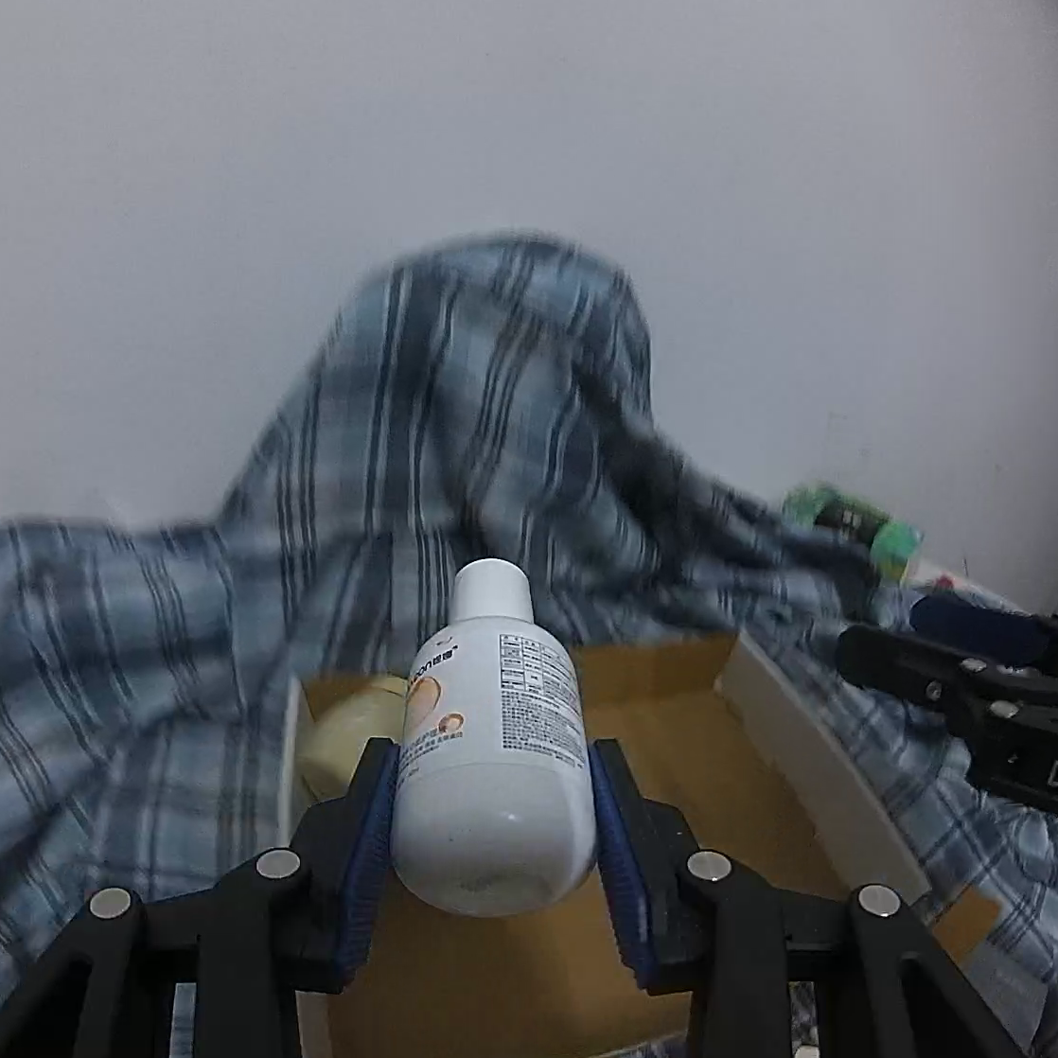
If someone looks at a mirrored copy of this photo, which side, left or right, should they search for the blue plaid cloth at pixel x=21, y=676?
Right
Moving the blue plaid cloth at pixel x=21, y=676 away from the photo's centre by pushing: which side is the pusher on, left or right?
Right
